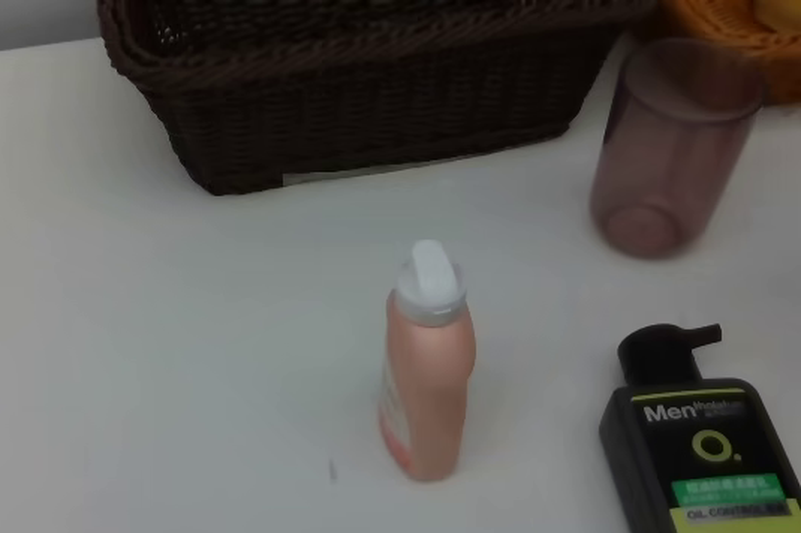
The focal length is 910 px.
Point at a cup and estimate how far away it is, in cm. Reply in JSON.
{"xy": [668, 151], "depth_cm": 43.4}
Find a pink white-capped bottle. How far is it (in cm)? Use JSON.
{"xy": [428, 375], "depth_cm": 35.6}
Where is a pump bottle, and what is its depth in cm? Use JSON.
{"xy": [702, 481], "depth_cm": 37.1}
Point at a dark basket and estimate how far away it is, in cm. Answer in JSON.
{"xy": [367, 75], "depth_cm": 47.4}
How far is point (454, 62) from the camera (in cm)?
47.8
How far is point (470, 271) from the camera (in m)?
0.497
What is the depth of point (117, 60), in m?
0.464
